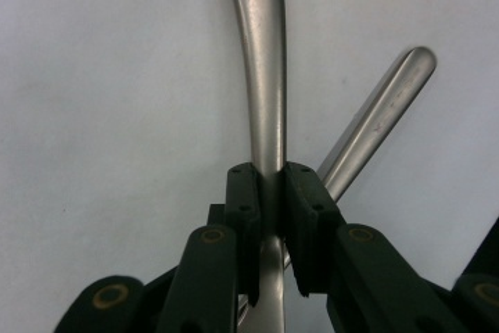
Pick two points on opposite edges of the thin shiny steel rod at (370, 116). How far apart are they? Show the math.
Actual size ≈ 1.4 cm
Edges: (360, 109), (389, 130)
Size in the image = √((389 - 360)² + (130 - 109)²) = 36 px
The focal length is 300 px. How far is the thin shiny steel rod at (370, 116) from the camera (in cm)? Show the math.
Distance = focal length × actual size / size in the image = 300 × 1.4 / 36 = 11.7 cm
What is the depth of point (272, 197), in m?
0.10
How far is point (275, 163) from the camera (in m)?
0.10
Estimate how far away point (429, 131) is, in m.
0.12
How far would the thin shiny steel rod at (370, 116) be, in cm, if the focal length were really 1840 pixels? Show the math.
Distance = focal length × actual size / size in the image = 1840 × 1.4 / 36 = 71.6 cm
